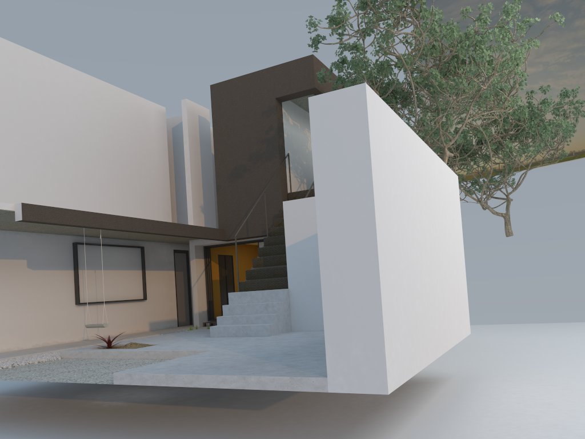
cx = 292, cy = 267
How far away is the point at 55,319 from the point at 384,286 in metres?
8.15

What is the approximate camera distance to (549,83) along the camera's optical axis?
18.9m

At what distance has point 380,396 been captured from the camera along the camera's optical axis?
6.59 metres

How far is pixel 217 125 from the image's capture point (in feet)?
39.4

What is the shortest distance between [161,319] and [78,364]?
573cm

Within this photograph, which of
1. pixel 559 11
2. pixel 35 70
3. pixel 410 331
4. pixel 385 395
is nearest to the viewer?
pixel 410 331

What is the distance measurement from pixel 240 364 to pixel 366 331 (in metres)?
1.66

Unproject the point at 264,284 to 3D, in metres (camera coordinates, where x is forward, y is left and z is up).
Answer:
(9.11, 0.50, -0.31)

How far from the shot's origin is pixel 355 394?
6.80 m

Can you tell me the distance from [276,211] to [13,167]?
17.1ft

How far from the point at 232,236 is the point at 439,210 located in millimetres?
6541

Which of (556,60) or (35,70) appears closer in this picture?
(35,70)

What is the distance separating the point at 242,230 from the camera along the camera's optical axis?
38.3 feet

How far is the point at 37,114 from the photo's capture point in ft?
32.6

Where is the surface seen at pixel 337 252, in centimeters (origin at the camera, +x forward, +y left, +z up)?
(394, -35, 12)

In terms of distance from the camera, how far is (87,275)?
10.7 metres

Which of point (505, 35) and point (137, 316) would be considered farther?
point (137, 316)

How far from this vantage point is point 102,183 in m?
11.3

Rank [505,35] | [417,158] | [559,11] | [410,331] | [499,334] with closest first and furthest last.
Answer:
[410,331] → [417,158] → [505,35] → [499,334] → [559,11]

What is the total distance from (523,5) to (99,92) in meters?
16.7

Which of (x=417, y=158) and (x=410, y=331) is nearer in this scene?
(x=410, y=331)

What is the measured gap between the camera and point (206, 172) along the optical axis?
13376 millimetres

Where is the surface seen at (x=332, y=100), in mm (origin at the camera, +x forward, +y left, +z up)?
(3968, -317, 1312)
